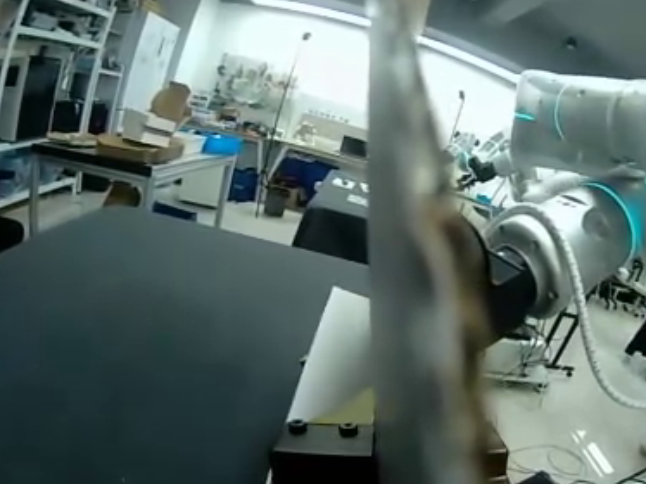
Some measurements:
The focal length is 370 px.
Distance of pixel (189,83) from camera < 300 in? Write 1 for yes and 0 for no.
1
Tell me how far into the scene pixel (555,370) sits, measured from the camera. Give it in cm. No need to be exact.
188 cm from the camera.
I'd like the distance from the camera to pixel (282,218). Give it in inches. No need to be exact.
I'd estimate 148 in.
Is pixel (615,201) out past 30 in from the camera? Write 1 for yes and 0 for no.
0
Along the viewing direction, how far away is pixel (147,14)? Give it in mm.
2761 mm, roughly.
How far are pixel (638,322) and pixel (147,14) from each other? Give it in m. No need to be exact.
My estimate is 6.63 m.
